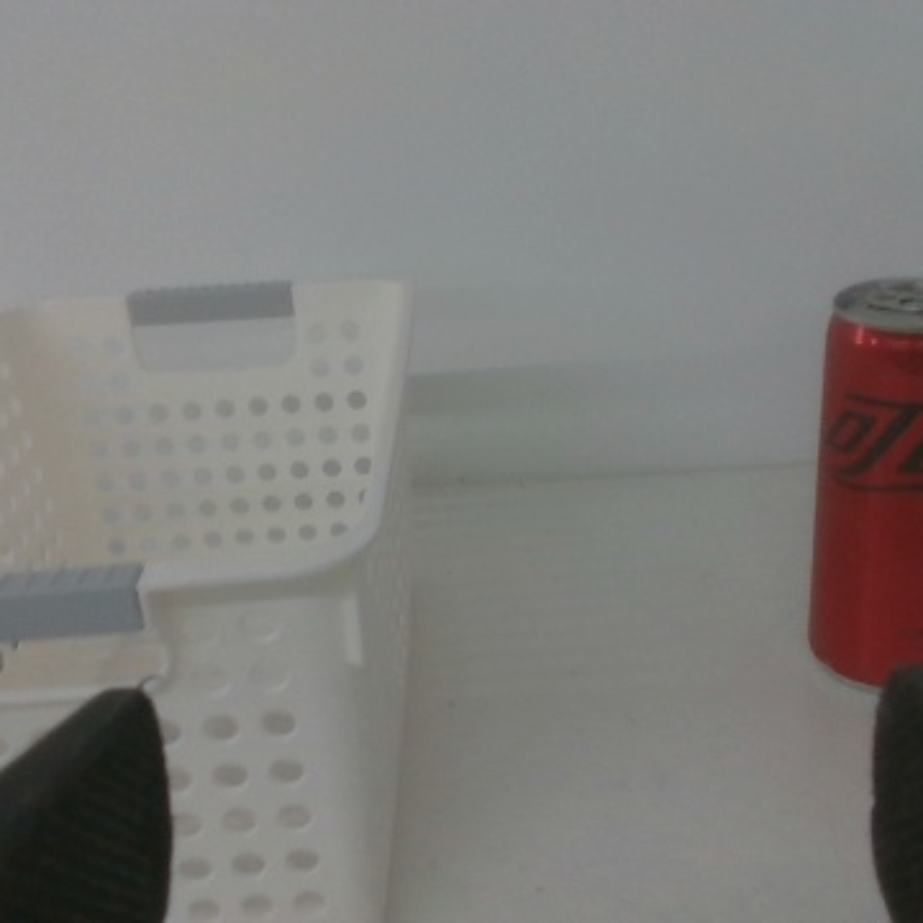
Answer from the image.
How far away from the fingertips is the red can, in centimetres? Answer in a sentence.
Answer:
The fingertips are 30.7cm from the red can.
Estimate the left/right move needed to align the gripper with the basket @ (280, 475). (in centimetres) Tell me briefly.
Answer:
Best guess: 9.8cm to the left.
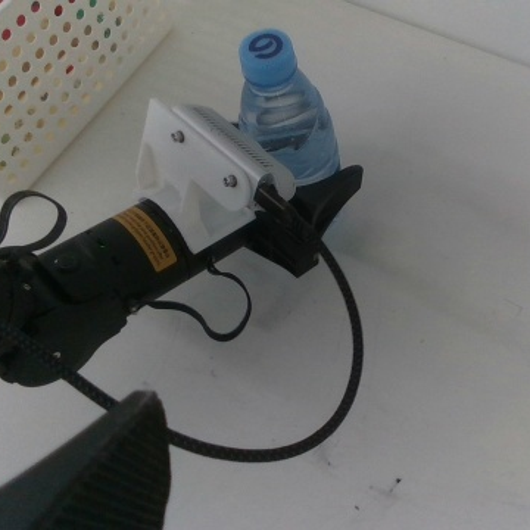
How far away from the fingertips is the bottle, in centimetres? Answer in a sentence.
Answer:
The fingertips are 31.7cm from the bottle.
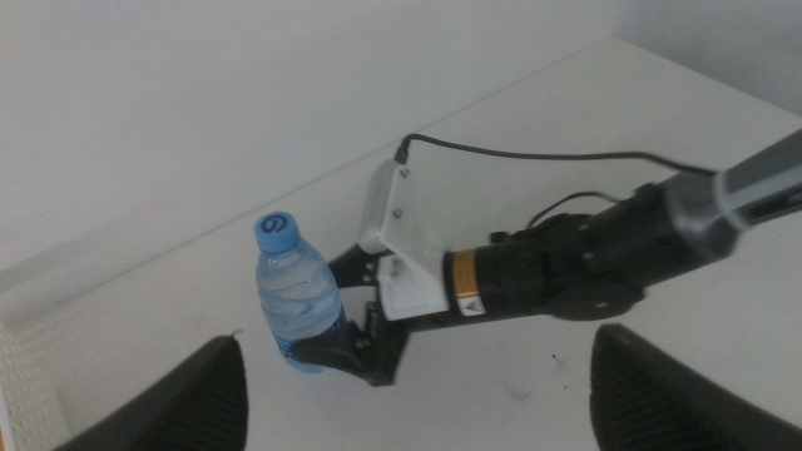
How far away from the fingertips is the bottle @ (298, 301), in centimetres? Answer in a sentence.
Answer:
The fingertips are 33.2cm from the bottle @ (298, 301).
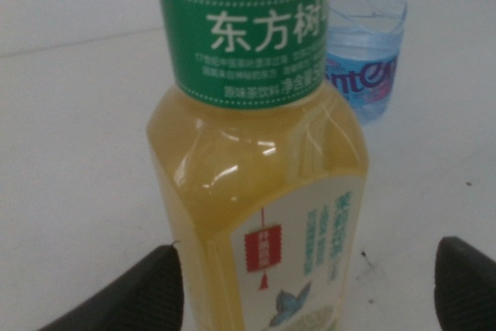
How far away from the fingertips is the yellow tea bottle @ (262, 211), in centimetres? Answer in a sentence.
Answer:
The fingertips are 2.6cm from the yellow tea bottle @ (262, 211).
